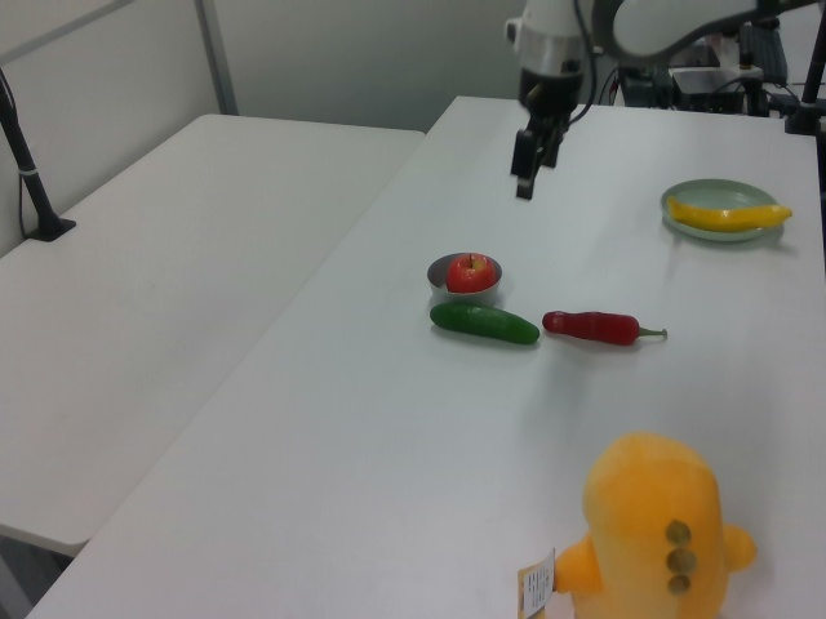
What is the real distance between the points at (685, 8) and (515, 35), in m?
0.247
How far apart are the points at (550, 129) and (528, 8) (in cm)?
15.3
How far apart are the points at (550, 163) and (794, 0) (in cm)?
38.8
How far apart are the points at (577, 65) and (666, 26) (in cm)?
15.3
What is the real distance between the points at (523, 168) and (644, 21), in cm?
25.7
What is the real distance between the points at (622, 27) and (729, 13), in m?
0.102
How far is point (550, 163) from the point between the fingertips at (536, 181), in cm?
4.4
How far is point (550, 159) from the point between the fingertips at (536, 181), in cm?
4.5
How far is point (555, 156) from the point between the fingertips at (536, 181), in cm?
4.8
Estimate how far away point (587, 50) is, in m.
0.913
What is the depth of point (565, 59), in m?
0.906
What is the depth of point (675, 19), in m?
0.771
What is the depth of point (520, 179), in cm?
100.8
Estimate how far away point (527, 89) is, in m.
0.955
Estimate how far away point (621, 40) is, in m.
0.792
